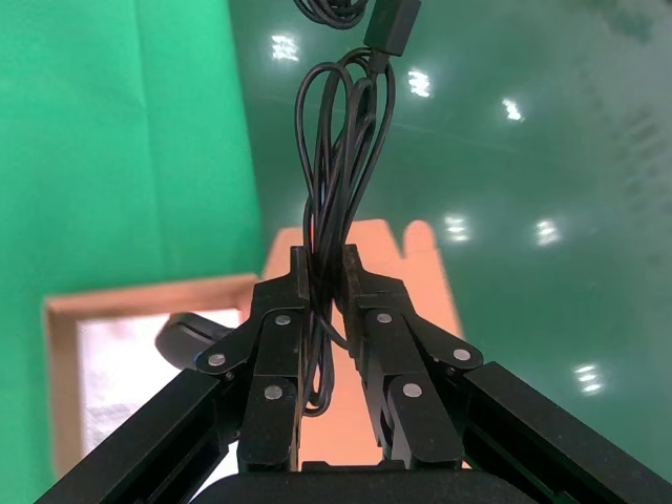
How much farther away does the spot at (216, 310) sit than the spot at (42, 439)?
83 mm
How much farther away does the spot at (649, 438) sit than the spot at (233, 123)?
157 mm
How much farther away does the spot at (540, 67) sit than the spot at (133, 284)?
349 mm
